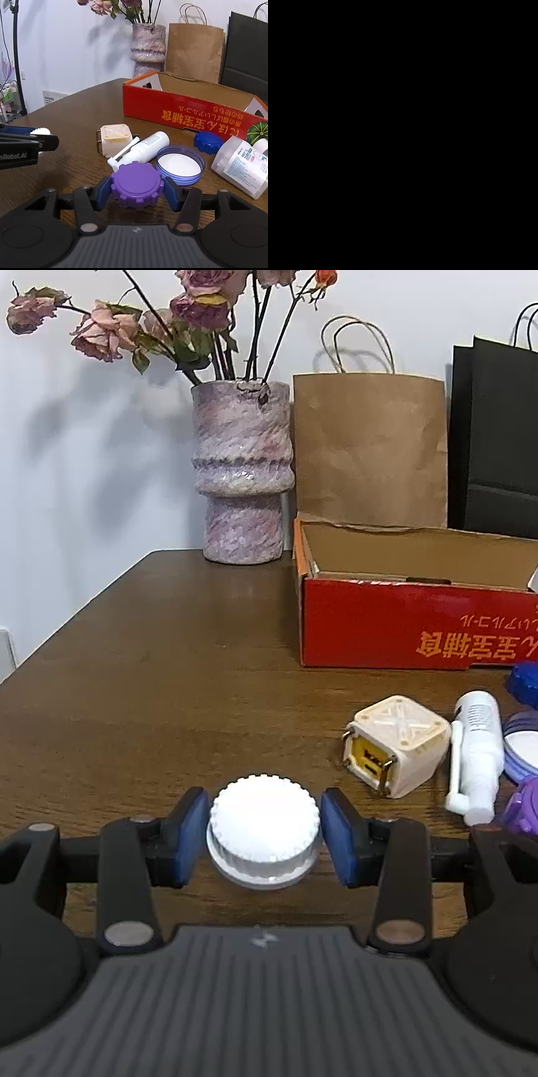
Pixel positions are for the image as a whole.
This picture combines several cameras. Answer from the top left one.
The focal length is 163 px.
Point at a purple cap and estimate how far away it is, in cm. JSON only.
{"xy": [137, 184], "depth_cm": 13.8}
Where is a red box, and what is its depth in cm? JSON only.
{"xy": [181, 114], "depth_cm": 30.1}
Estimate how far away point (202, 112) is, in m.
0.279
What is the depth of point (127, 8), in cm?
45.7
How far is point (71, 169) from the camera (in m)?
0.209
